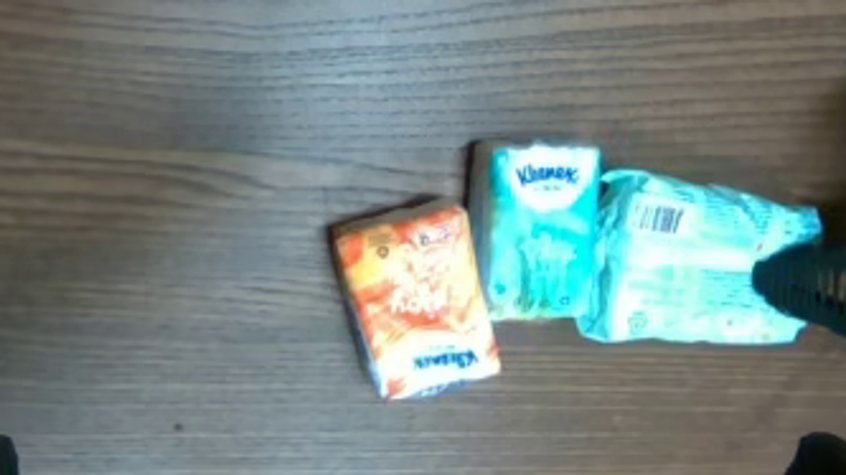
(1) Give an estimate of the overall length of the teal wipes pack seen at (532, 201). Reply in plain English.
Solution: In the real world, the longest dimension of the teal wipes pack seen at (532, 201) is about 73 millimeters.
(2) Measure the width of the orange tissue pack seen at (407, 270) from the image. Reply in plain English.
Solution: The orange tissue pack seen at (407, 270) has a width of 52 millimeters.
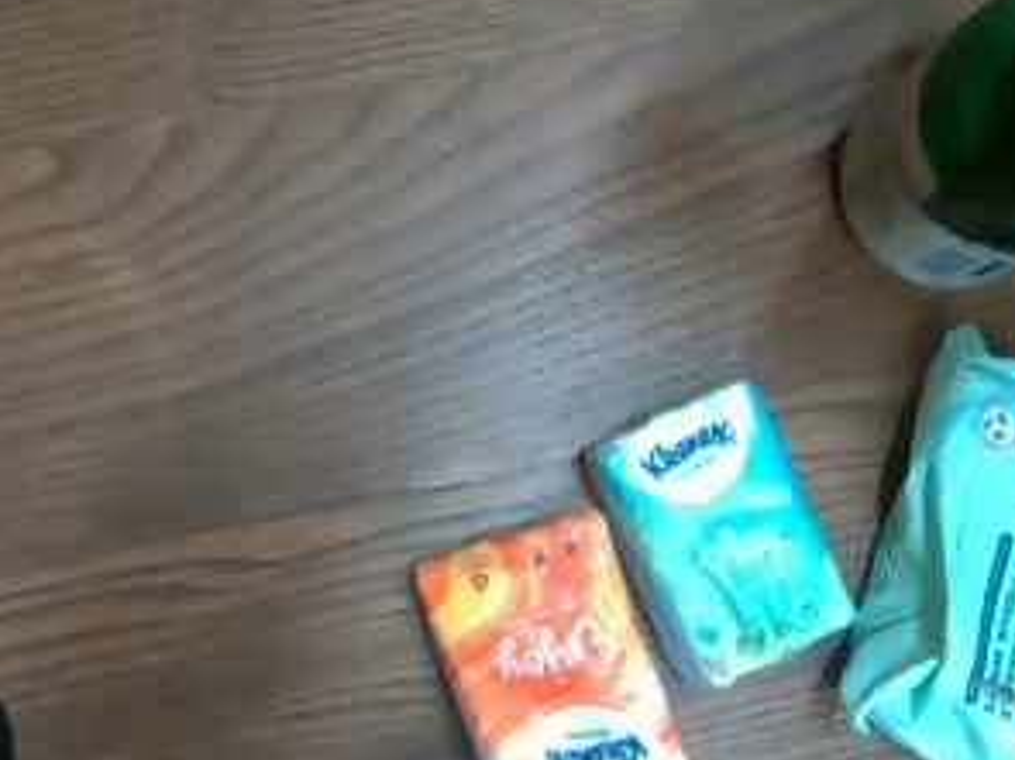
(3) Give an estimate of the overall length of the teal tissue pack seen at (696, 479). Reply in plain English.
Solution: In the real world, the longest dimension of the teal tissue pack seen at (696, 479) is about 72 millimeters.
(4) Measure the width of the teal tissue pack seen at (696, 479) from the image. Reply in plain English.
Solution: The teal tissue pack seen at (696, 479) has a width of 50 millimeters.
